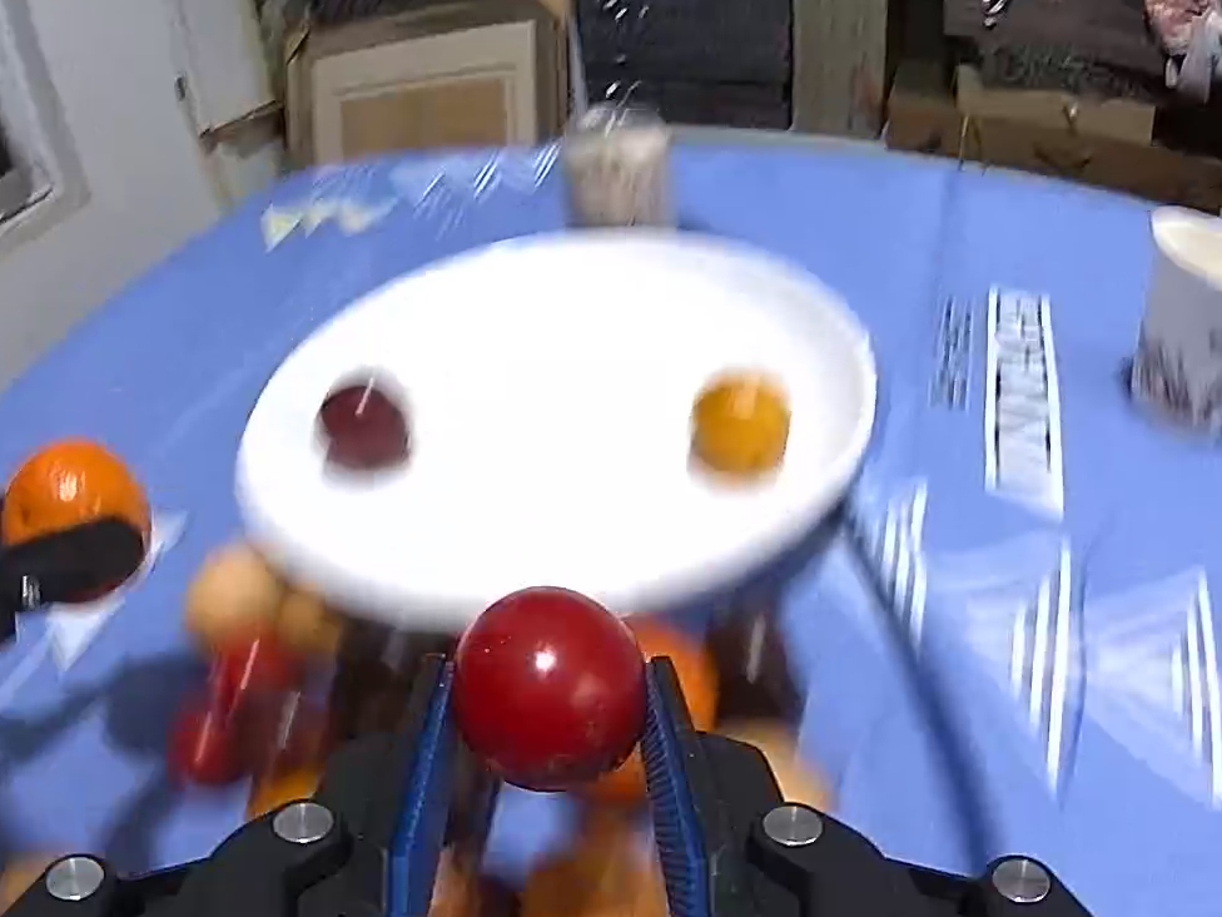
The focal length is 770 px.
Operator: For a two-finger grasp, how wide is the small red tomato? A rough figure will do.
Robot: 30mm
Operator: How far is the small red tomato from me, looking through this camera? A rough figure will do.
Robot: 109mm
